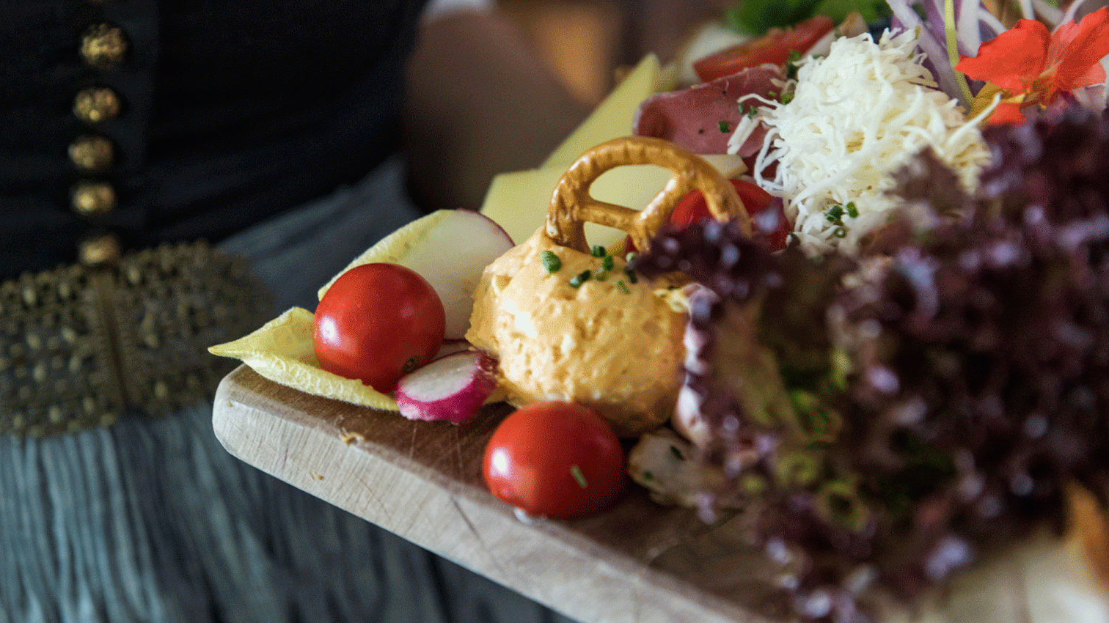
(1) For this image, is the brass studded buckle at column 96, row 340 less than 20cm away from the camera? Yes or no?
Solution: No.
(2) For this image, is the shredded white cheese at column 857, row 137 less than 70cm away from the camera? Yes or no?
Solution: Yes.
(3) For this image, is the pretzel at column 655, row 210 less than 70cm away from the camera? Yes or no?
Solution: Yes.
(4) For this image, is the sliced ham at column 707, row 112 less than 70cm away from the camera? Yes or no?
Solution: Yes.
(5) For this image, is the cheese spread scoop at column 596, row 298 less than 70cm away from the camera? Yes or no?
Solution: Yes.
